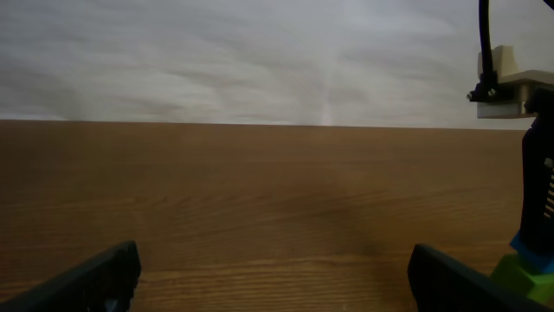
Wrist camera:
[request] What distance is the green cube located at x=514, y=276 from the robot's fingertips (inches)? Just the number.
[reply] 9.2
